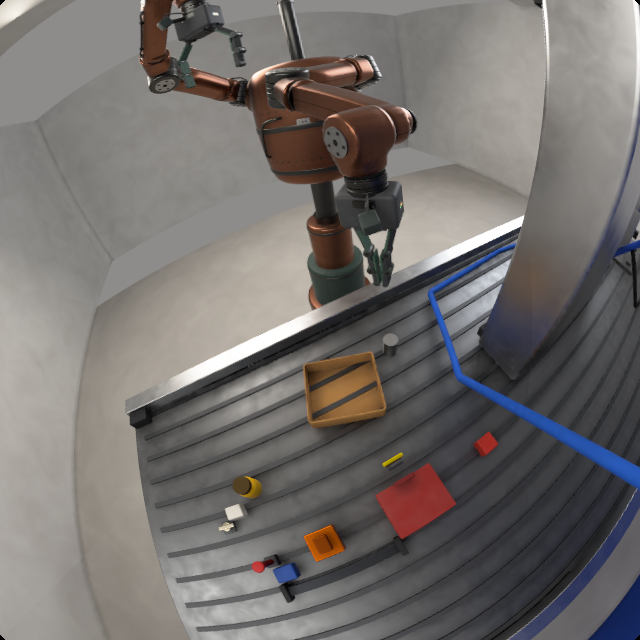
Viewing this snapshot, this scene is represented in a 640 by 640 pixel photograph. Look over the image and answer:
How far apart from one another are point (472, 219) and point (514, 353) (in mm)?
2715

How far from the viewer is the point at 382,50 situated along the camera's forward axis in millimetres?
3084

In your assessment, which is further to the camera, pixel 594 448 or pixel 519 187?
pixel 519 187

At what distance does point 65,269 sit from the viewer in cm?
234.4

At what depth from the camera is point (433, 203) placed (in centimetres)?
298.2

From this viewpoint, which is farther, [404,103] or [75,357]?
[404,103]

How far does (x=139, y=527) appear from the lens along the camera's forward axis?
1.142m

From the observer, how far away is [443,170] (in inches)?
146.40

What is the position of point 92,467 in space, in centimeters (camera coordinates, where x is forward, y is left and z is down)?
(143.6, 188.6, 122.2)

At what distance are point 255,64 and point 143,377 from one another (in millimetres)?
4489

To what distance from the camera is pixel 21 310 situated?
143.7 cm

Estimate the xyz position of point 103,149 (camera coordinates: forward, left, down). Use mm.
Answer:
(2560, 3263, -2570)

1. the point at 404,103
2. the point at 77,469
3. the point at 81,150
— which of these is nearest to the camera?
the point at 77,469

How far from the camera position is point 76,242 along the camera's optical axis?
2.713 meters

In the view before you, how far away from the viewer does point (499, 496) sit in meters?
0.458

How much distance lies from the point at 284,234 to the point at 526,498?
10.052ft

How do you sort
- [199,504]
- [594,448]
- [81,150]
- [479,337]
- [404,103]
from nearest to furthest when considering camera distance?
[594,448] → [199,504] → [479,337] → [81,150] → [404,103]

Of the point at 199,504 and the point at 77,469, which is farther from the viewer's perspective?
the point at 77,469

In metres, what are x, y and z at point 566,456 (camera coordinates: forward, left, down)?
(0.453, -0.677, 0.375)

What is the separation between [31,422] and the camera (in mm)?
1178

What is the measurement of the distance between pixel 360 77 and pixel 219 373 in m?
1.015

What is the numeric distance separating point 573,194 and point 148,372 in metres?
2.669

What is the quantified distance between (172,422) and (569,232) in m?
1.138
